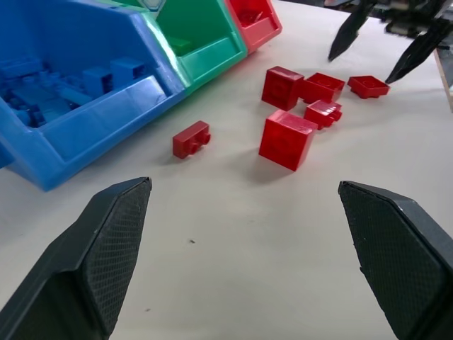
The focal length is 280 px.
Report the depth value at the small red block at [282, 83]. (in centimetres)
26.7 cm
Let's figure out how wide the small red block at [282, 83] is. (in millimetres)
34 mm
